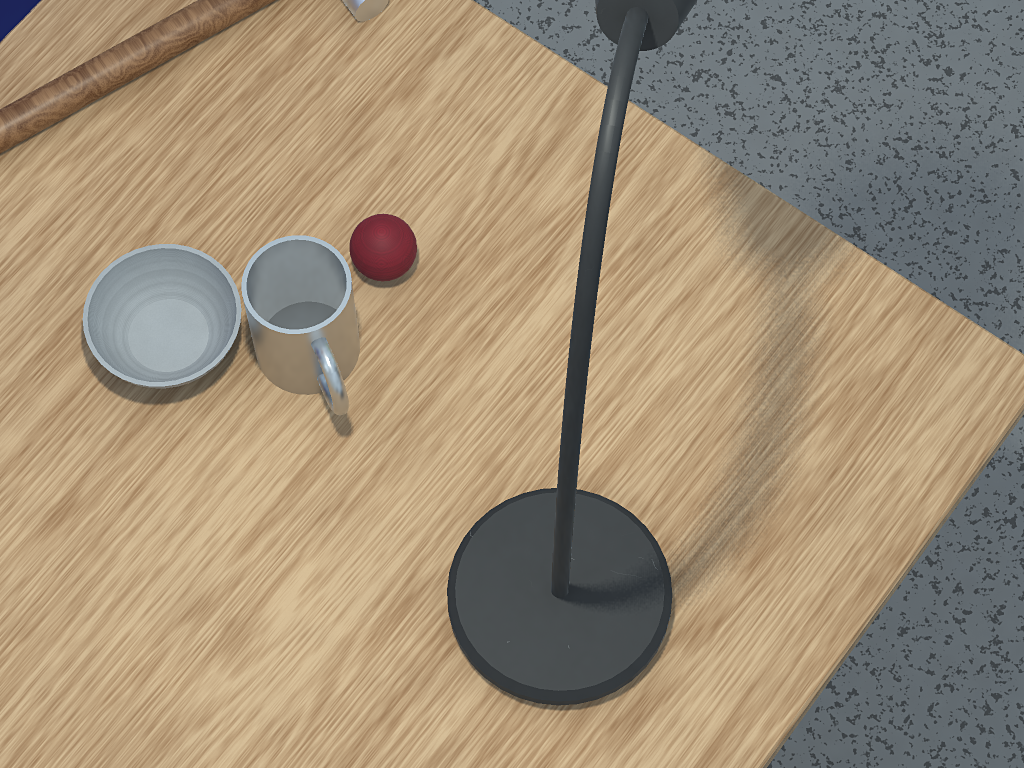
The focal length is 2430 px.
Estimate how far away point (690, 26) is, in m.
2.37
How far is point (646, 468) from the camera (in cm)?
150.0
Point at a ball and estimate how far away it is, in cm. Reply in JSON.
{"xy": [383, 247], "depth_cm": 151.7}
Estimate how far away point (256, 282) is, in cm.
148.0
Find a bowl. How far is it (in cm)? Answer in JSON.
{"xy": [162, 315], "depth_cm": 153.8}
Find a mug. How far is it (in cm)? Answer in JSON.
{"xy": [302, 300], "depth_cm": 154.0}
